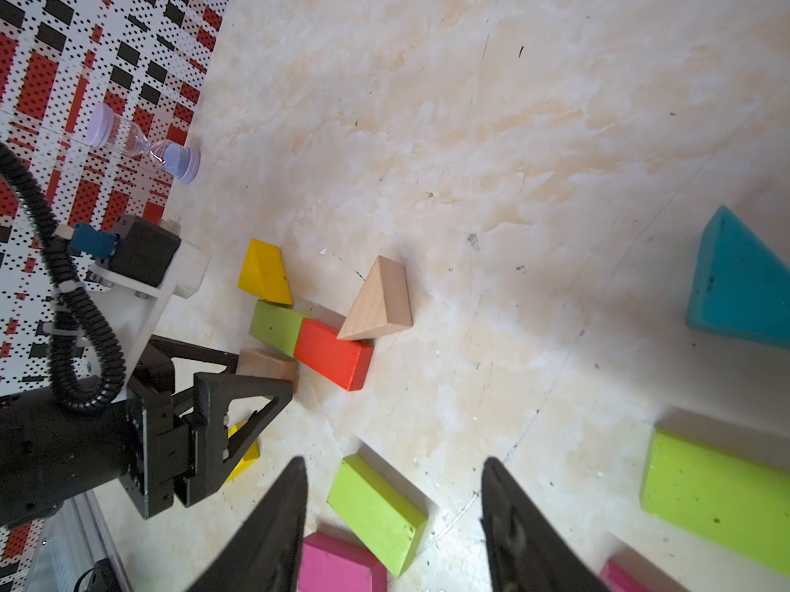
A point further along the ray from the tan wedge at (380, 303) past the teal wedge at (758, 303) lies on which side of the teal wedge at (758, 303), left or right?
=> right
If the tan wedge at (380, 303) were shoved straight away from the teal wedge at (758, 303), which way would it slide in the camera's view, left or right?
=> left
